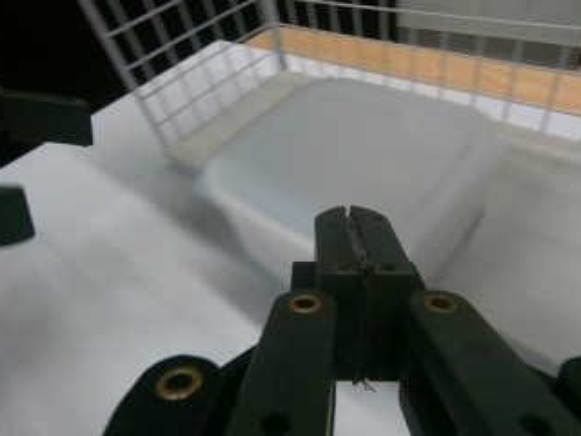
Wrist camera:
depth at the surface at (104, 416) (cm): 21
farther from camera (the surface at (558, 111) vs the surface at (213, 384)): surface at (558, 111)
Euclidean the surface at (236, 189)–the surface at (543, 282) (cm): 16
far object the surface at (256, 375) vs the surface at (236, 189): surface at (236, 189)
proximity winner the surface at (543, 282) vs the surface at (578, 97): surface at (543, 282)
